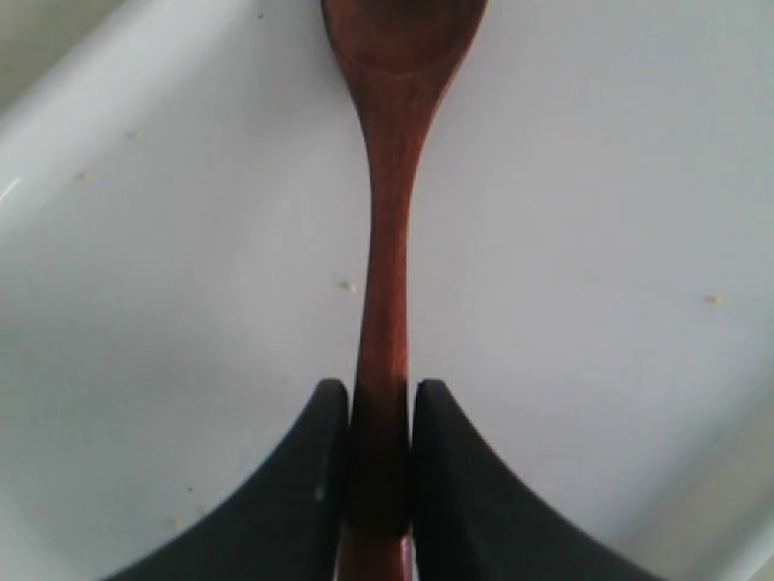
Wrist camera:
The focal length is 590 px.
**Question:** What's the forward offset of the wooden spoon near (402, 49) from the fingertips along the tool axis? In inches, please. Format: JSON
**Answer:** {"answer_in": 1.7}

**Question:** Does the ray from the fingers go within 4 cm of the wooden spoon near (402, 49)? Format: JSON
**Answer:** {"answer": false}

